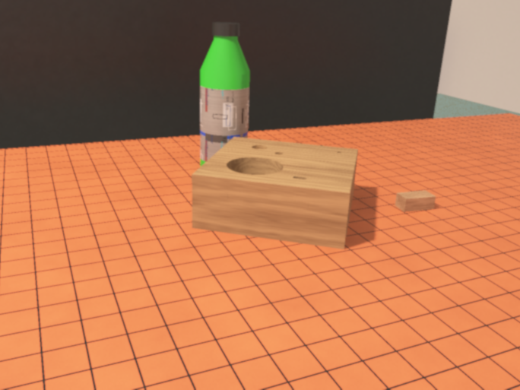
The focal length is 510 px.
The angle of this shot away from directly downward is 69°.
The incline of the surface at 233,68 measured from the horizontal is 66°.
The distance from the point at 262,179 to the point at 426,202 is 7.3 inches.
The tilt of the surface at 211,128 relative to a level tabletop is 90°.
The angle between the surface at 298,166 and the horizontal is 0°.
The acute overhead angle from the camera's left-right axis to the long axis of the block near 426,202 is 18°.
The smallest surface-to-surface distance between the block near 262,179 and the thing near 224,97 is 0.5 inches.
